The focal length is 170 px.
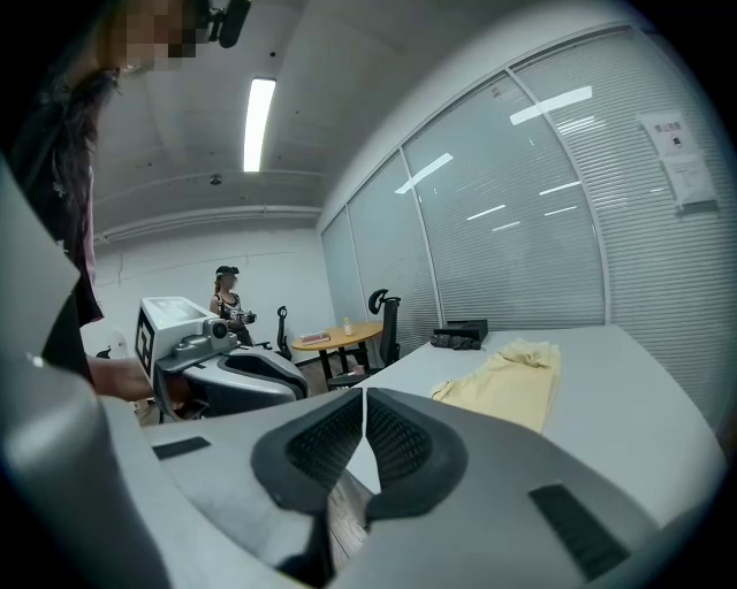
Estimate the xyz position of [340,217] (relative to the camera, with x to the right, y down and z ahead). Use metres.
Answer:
(-0.421, -1.191, 2.377)

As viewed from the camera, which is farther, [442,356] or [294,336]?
[294,336]

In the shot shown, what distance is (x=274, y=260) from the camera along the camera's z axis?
2727mm

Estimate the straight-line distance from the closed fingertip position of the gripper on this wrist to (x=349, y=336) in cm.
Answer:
146.6

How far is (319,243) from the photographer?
3.12 m

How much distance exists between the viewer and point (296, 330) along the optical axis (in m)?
2.80

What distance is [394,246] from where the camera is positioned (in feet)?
5.30

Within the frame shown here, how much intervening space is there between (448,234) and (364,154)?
146.3cm

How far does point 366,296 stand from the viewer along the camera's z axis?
84.65 inches

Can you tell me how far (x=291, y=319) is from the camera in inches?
109.58

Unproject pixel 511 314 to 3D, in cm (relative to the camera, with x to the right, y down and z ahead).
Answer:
(86.4, 9.0, 88.2)

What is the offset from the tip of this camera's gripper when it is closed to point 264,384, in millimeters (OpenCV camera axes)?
(-71, 10, 4)

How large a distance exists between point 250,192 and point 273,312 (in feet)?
6.99

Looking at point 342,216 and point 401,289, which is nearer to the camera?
point 401,289

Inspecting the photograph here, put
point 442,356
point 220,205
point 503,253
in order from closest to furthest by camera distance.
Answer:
point 442,356 < point 503,253 < point 220,205

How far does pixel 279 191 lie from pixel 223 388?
362.5 cm

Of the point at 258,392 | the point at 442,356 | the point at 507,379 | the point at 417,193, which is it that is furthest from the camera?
the point at 417,193

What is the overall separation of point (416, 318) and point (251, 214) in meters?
2.82

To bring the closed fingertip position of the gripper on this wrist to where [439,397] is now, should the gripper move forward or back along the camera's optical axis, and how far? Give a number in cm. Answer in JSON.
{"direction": "forward", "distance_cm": 32.8}

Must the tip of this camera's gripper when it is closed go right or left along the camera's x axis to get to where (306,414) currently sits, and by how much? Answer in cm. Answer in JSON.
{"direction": "left", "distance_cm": 2.2}

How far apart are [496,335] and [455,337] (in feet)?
0.89

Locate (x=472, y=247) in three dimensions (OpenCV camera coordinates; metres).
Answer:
(0.681, -0.342, 1.025)

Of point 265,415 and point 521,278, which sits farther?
point 521,278

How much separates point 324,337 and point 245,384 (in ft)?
4.99

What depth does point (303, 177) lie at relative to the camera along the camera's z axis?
2605mm

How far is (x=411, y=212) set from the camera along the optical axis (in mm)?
1374

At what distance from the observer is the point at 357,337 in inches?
56.91
